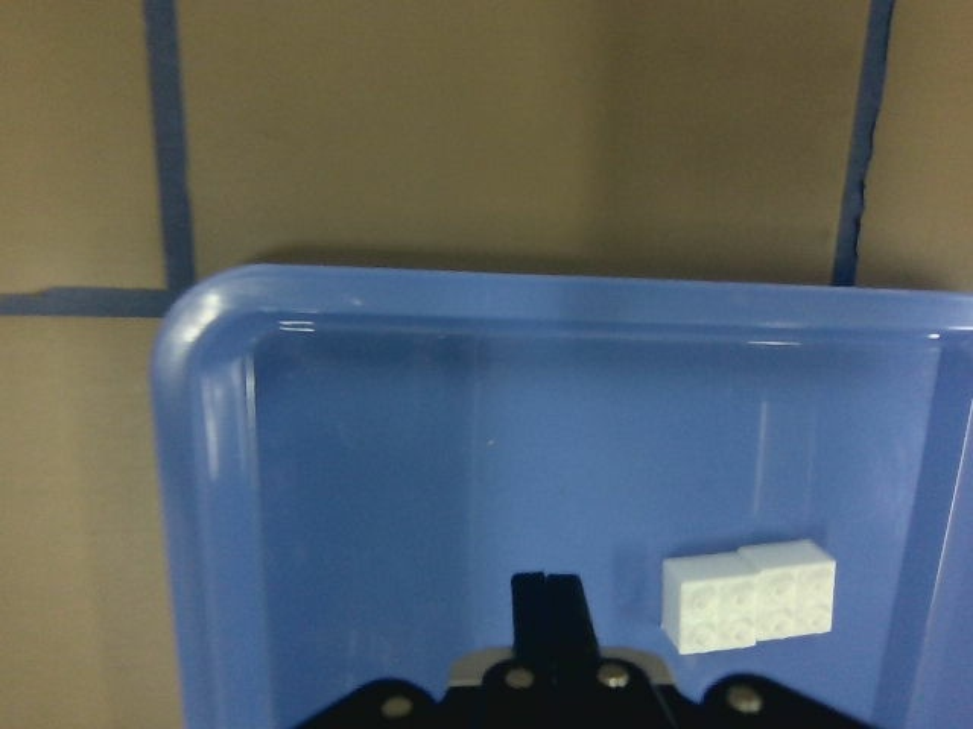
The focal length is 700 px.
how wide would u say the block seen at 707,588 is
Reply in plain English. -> To grasp the block seen at 707,588, the gripper must open about 3.5 centimeters.
